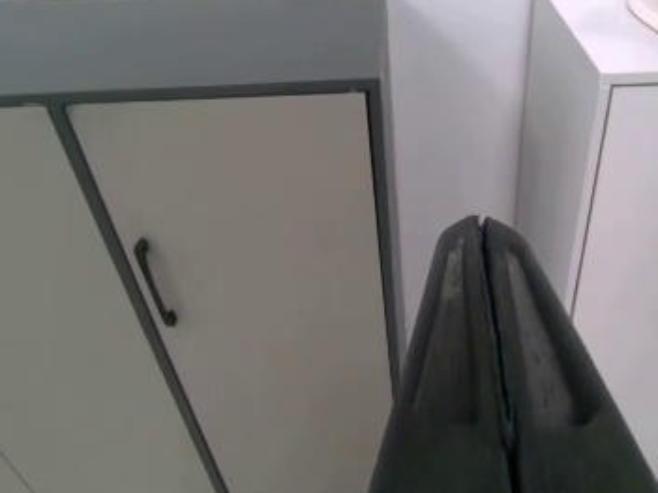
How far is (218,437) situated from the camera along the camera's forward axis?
728mm

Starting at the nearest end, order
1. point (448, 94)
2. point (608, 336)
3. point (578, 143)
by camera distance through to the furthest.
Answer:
1. point (578, 143)
2. point (608, 336)
3. point (448, 94)

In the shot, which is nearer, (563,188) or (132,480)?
(563,188)

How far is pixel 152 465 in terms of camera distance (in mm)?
768

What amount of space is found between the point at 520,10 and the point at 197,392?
1.719 ft

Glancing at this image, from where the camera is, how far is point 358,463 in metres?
0.752

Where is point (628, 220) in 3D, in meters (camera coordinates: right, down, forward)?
(0.251, -0.023, 0.498)

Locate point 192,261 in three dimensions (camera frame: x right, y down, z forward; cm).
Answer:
(-11.3, 1.3, 55.7)

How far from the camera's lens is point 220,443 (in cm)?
73.3

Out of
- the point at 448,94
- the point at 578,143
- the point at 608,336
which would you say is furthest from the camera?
the point at 448,94

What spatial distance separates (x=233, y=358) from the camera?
0.636 metres

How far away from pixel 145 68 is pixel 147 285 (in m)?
0.186

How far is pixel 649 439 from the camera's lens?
713 mm

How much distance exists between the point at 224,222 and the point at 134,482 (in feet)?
1.426

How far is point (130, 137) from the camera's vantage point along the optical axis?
0.486m

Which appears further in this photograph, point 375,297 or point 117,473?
point 117,473

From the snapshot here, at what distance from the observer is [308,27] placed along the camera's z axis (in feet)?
1.791

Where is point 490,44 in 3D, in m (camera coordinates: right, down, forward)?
(0.176, -0.222, 0.674)

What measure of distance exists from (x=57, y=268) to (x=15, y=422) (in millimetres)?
254

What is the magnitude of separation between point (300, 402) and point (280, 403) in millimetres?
22

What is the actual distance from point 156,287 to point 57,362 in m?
0.159

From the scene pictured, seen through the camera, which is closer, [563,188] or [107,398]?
[563,188]

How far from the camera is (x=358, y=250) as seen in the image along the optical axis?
53.2cm
